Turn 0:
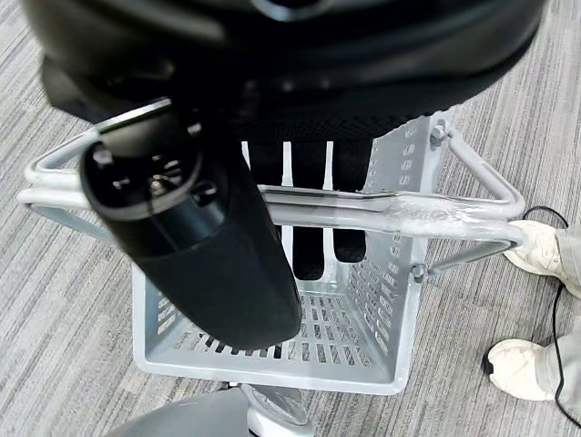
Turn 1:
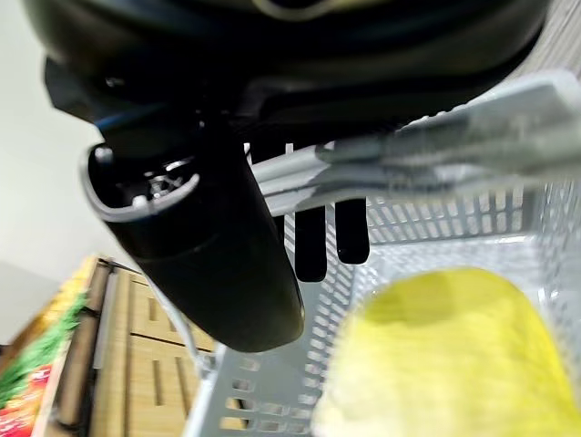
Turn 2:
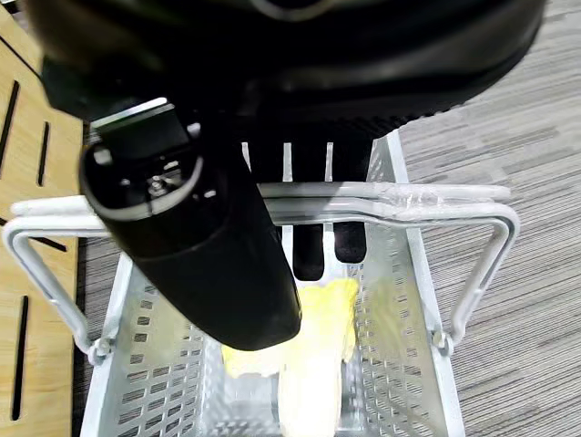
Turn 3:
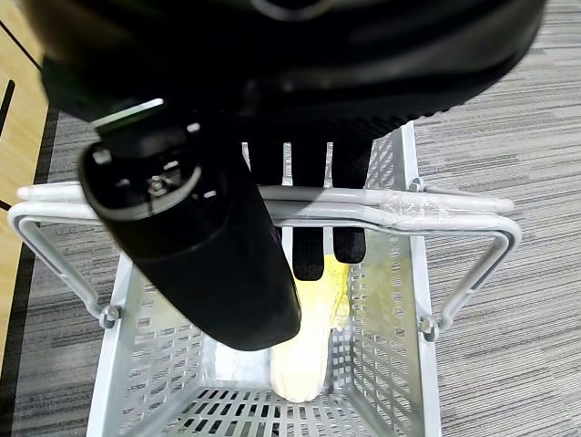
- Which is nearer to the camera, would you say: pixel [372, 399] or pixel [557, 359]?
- Pixel [372, 399]
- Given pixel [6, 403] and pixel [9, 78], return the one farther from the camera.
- Pixel [9, 78]
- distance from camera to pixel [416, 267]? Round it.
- Approx. 23 cm
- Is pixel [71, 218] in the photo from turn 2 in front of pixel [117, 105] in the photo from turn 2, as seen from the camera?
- No
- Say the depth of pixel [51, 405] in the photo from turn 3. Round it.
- Approx. 52 cm
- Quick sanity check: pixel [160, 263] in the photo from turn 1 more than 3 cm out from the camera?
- Yes
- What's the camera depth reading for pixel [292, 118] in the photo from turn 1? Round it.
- Approx. 6 cm
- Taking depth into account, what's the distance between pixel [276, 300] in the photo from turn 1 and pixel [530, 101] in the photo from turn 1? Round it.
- Approx. 11 cm
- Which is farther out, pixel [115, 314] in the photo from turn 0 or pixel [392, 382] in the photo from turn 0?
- Pixel [115, 314] in the photo from turn 0
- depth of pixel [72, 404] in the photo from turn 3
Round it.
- Approx. 52 cm
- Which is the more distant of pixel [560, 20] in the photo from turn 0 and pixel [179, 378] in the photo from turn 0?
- Pixel [560, 20] in the photo from turn 0
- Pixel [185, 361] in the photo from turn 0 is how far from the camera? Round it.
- Approx. 27 cm
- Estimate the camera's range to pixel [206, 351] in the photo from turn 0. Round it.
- Approx. 29 cm
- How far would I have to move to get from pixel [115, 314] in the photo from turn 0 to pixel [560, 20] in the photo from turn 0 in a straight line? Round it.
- Approx. 158 cm
